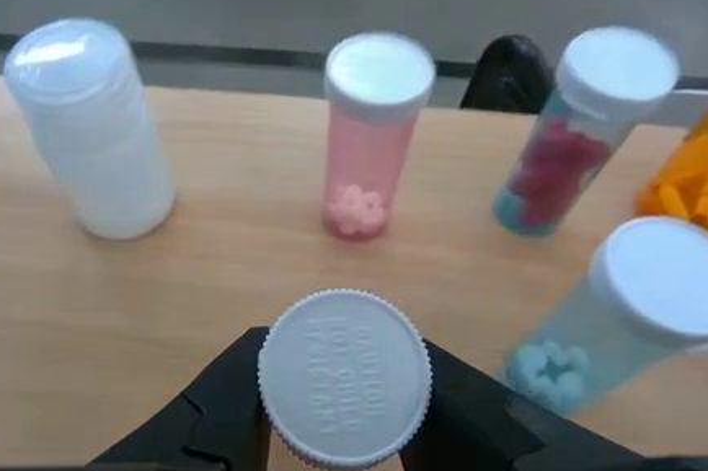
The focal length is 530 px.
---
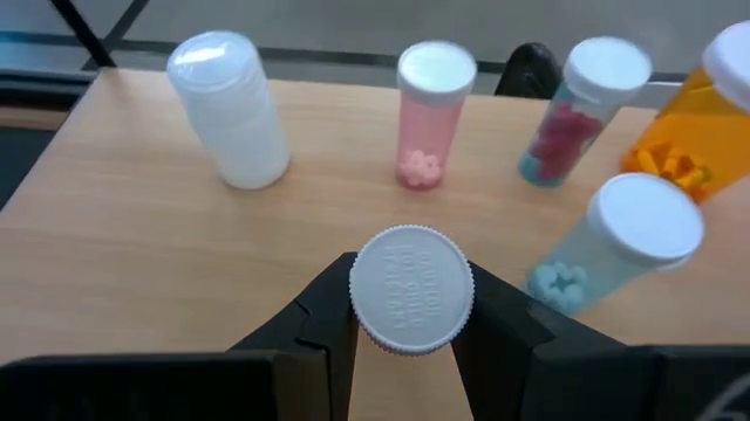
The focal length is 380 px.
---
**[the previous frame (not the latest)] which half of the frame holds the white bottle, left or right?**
left

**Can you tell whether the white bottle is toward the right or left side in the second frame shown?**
left

